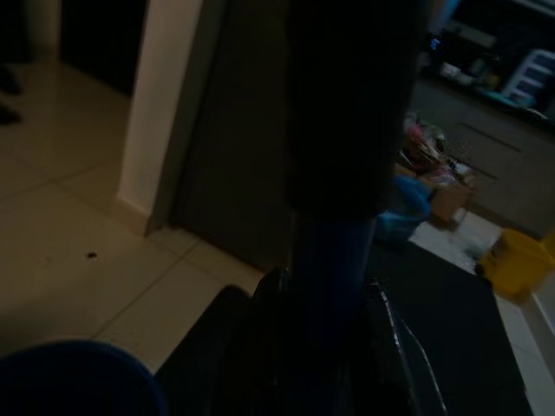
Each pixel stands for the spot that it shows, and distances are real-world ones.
The distance separating the spot at (186, 337) and the spot at (89, 295) is roughly 28.3cm.
The camera is separated from the spot at (206, 310) by 102.2cm.
The spot at (85, 289) is at a depth of 94.2cm.
Straight-line distance, the spot at (415, 58) to the spot at (85, 289): 106.9cm.
Of the spot at (151, 292) and the spot at (154, 237), the one with the larger depth is the spot at (154, 237).
The image puts the spot at (89, 295) at a depth of 93.5cm.
